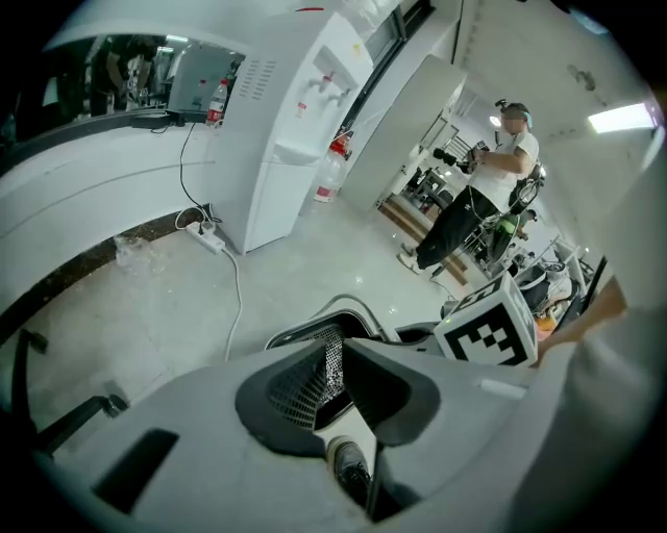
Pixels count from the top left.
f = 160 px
(1) Point column 327, row 267 from point column 394, row 232, distance (cm)? Roughly is fine. Leave out the unit.
Solution: 138
(2) what is distance of point column 364, row 228 to the camera
In cm, please. Roughly is fine. Leave out the unit.
Solution: 146
(3) Compared with point column 327, row 267, is point column 417, row 294 closer to the camera? Return a boolean.
Solution: false
(4) Is the distance from the camera to point column 318, row 157 greater than the distance to point column 394, row 232? Return a boolean.
Solution: false
(5) How far does the camera sit from point column 394, row 225 (cm)? Roughly is fine. Leave out the unit.
Solution: 212
(6) how far away is point column 202, row 295 from the camera in this shot
In cm, please. Roughly is fine. Leave out the unit.
Solution: 44
